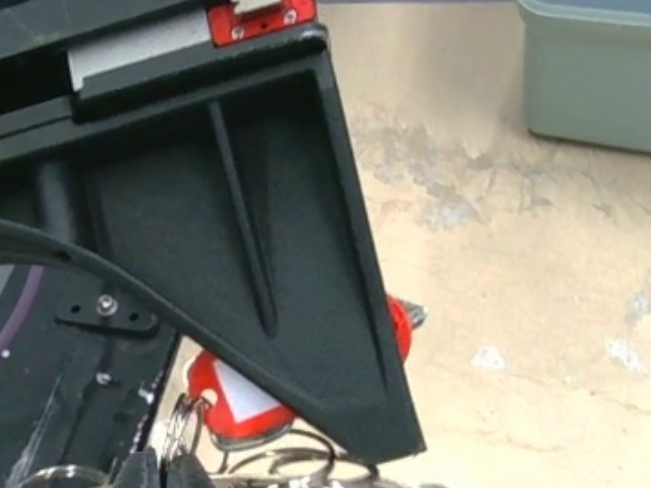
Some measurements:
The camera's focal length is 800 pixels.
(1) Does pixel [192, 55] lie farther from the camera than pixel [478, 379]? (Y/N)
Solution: N.
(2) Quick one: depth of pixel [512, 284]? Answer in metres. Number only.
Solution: 0.501
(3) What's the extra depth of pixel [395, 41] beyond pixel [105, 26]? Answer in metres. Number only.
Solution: 0.512
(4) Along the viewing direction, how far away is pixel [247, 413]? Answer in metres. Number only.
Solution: 0.166
